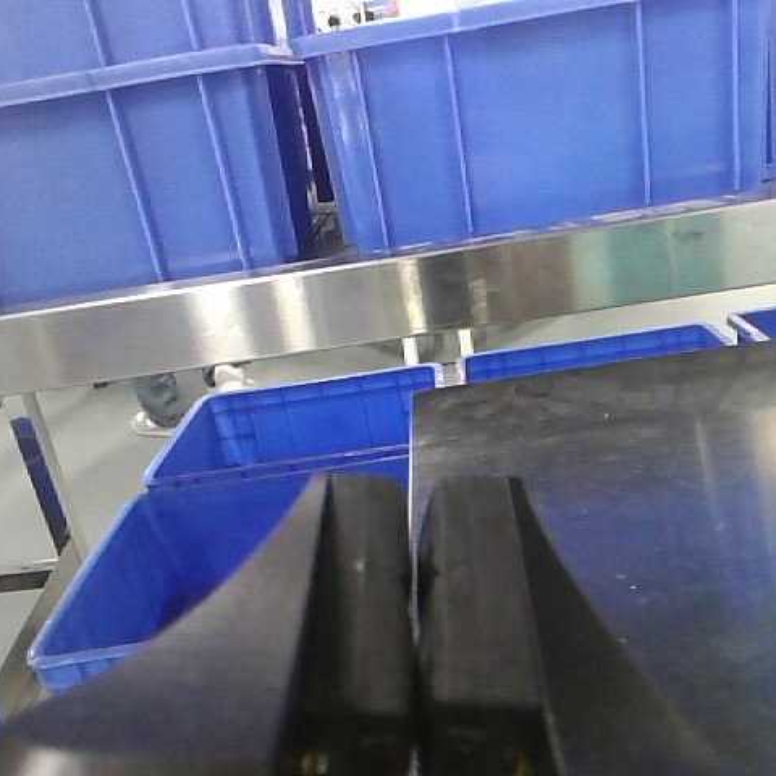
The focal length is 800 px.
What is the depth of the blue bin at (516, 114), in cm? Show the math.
Real size ≈ 32.4 cm
Endpoints: (325, 144), (767, 76)
Size in pixels = √((767 − 325)² + (144 − 76)²) = 447 px
Distance = focal length × real size ÷ size in pixels = 800 × 32.4 ÷ 447 = 58.0 cm
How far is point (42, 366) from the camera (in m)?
0.60
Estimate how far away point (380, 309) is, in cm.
57.7
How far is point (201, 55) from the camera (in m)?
0.56
